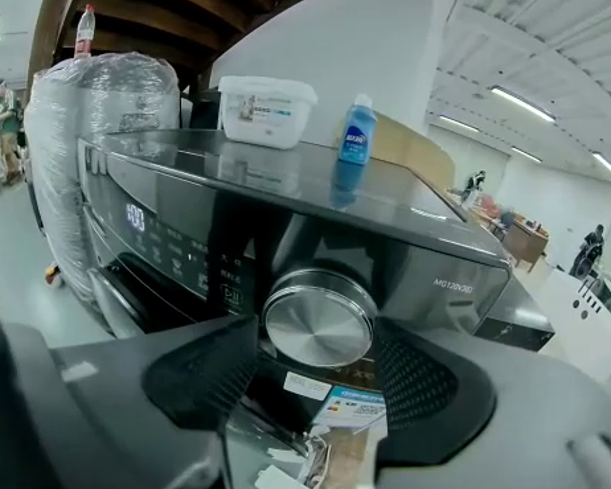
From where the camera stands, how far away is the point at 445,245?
0.089 m

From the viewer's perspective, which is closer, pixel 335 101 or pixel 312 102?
pixel 312 102

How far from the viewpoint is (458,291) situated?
3.68 inches

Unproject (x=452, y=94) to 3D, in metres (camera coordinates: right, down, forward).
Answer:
(3.243, -3.225, 2.992)

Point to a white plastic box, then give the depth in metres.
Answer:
(266, 109), 0.269 metres

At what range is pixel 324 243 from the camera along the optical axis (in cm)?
10.3

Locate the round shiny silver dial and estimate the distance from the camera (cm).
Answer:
(318, 317), 10.2 cm

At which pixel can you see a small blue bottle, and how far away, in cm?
(353,131), 28.6 cm

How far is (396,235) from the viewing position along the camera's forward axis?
0.093 meters

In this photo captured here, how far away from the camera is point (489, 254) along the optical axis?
85 mm

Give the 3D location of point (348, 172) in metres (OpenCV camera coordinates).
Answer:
(0.044, -0.073, 0.191)

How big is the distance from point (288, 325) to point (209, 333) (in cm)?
5.0

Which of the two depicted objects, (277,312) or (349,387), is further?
(349,387)

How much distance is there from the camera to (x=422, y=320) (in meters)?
0.105

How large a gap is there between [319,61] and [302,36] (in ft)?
0.863

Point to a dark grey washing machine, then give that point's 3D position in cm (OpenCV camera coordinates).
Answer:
(447, 255), at (7.2, 0.7, 8.9)

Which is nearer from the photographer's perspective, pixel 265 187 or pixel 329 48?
pixel 265 187

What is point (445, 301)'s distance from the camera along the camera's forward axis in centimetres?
9.8

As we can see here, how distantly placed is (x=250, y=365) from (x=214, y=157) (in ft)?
0.544

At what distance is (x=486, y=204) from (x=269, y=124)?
5984mm

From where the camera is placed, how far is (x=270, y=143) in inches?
11.79

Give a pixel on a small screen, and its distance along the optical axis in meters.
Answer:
(134, 218), 0.151 meters
